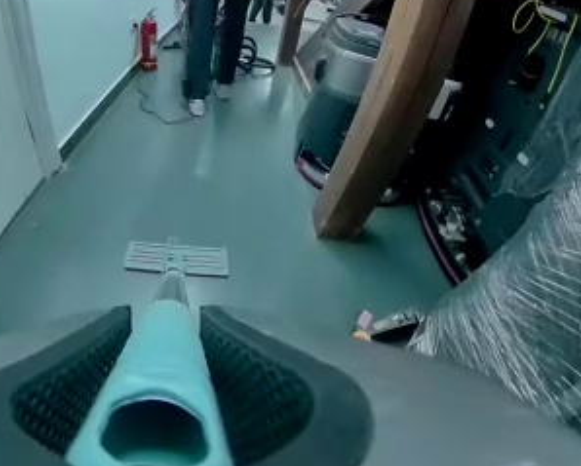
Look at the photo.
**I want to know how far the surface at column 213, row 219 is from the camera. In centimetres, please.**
135 centimetres

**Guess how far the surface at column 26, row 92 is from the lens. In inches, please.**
30 inches

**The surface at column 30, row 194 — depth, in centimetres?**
101 centimetres

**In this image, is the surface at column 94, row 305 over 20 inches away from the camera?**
yes

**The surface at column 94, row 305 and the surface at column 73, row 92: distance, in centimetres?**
119 centimetres

